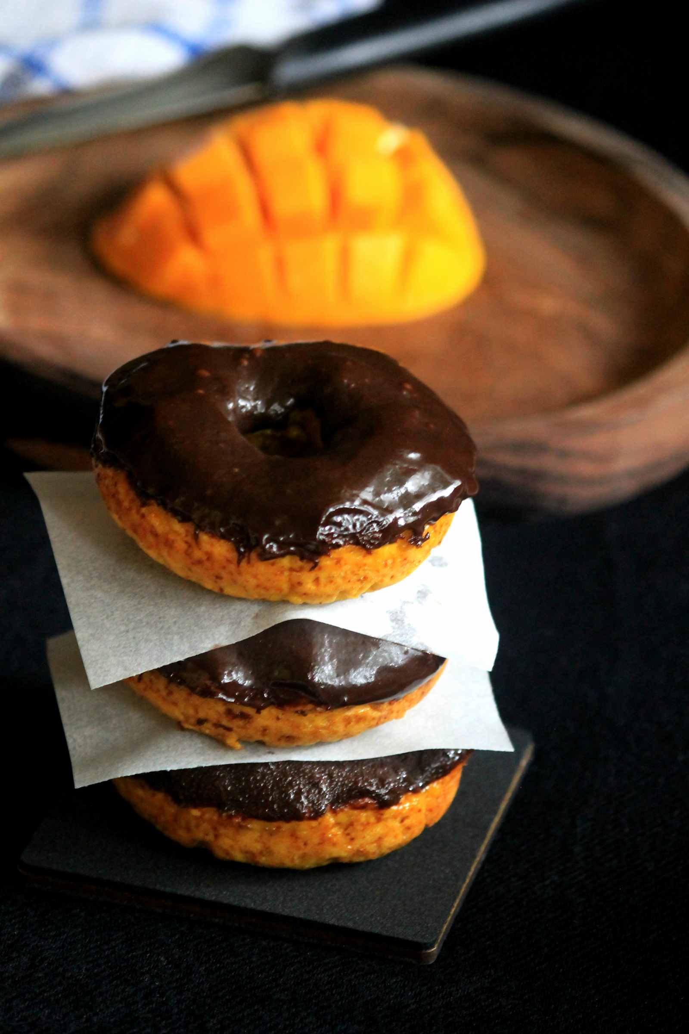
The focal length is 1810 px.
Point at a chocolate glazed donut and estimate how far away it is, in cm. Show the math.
Pixel: (279, 465)
Endpoints: (93, 444), (475, 487)
Apparent size = √((475 − 93)² + (487 − 444)²) = 384 px
Actual size ≈ 7.2 cm
Distance from the camera = focal length × actual size ÷ apparent size = 1810 × 7.2 ÷ 384 = 33.9 cm
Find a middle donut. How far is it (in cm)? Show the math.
Pixel: (293, 687)
Endpoints: (138, 693), (439, 674)
Apparent size = √((439 − 138)² + (693 − 674)²) = 302 px
Actual size ≈ 5.9 cm
Distance from the camera = focal length × actual size ÷ apparent size = 1810 × 5.9 ÷ 302 = 35.4 cm
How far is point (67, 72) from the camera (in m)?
0.638
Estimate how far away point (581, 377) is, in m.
0.546
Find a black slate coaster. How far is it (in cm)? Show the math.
Pixel: (284, 898)
Endpoints: (20, 870), (483, 857)
Apparent size = √((483 − 20)² + (870 − 857)²) = 463 px
Actual size ≈ 9.6 cm
Distance from the camera = focal length × actual size ÷ apparent size = 1810 × 9.6 ÷ 463 = 37.5 cm
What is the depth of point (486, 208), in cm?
63.9
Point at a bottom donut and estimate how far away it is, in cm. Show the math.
Pixel: (299, 806)
Endpoints: (135, 810), (454, 794)
Apparent size = √((454 − 135)² + (810 − 794)²) = 319 px
Actual size ≈ 6.6 cm
Distance from the camera = focal length × actual size ÷ apparent size = 1810 × 6.6 ÷ 319 = 37.4 cm
